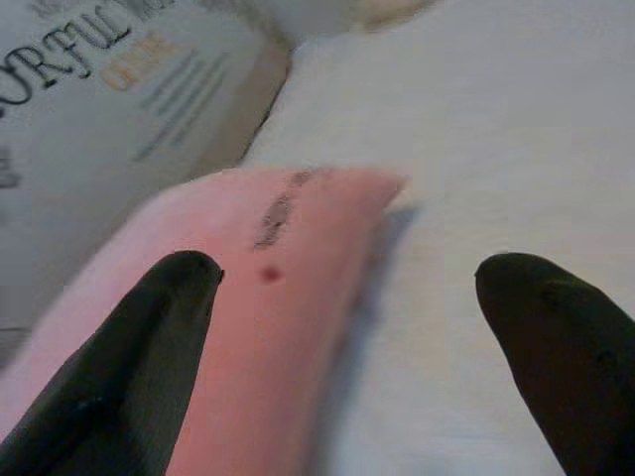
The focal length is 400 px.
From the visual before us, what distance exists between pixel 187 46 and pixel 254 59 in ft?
0.61

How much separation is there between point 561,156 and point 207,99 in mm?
544

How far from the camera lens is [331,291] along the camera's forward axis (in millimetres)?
278

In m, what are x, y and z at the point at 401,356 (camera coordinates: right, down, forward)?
(0.058, 0.084, 0.286)

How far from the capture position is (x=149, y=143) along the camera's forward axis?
0.56 meters

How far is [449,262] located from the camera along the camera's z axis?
0.33m

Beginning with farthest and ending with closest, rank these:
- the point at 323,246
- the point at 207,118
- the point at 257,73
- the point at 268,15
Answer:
1. the point at 268,15
2. the point at 257,73
3. the point at 207,118
4. the point at 323,246

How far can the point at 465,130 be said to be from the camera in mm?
461

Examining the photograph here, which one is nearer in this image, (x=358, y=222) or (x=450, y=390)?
(x=450, y=390)

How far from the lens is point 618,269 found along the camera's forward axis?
26.2 centimetres

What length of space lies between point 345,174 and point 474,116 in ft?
0.74

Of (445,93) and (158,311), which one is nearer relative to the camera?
(158,311)

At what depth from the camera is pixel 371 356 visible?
297 millimetres

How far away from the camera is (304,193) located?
0.31 meters

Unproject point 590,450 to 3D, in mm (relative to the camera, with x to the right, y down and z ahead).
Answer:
(45, 35, 68)

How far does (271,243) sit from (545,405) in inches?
8.40

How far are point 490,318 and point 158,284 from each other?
0.08 meters

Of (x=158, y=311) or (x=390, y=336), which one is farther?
(x=390, y=336)

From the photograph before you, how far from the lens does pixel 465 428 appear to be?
23.4cm

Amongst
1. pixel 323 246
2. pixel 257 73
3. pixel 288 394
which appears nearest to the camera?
pixel 288 394

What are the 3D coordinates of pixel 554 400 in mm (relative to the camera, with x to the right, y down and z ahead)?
(44, 31, 76)

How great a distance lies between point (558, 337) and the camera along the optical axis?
72mm

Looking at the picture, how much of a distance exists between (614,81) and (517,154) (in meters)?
0.12
